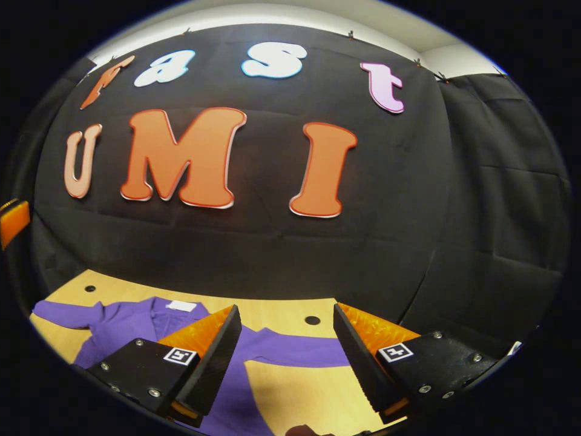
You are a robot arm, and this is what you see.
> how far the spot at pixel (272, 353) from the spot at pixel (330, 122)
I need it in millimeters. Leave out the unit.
711
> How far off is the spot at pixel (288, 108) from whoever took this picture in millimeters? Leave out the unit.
440
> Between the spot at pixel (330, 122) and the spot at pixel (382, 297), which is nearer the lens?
spot at pixel (330, 122)
